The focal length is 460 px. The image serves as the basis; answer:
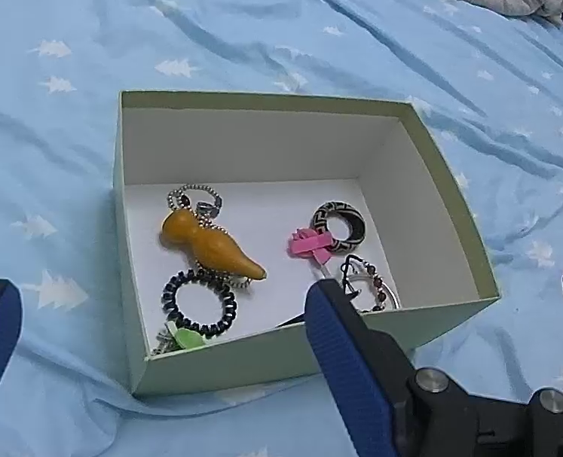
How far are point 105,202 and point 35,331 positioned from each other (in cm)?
12.0

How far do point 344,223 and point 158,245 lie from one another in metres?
0.168

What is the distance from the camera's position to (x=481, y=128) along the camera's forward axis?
0.561 meters

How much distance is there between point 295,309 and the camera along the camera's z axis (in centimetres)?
36.4

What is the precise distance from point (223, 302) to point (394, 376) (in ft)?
0.867

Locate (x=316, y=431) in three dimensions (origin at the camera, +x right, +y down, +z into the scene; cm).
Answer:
(3.2, 14.7, 31.5)

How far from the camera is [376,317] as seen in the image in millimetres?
255

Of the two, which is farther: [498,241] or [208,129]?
[498,241]

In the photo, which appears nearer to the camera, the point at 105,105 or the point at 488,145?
the point at 105,105

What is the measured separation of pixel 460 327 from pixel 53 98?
16.93 inches

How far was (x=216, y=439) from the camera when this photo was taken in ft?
0.956

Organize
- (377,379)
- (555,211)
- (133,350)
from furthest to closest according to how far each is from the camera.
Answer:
1. (555,211)
2. (133,350)
3. (377,379)

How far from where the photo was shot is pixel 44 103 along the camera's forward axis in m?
0.374

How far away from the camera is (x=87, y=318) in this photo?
0.301 m

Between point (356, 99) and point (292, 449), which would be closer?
point (292, 449)

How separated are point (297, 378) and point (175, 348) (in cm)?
9.3

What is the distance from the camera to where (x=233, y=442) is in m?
0.294

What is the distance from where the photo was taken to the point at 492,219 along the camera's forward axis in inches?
19.30

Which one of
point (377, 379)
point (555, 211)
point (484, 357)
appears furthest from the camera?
point (555, 211)

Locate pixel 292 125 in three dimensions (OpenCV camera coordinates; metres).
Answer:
(0.009, -0.079, 0.355)

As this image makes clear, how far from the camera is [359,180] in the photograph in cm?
44.8

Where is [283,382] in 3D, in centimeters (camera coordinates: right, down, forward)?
(0.6, 11.1, 32.4)

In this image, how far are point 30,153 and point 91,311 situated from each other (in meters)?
0.150
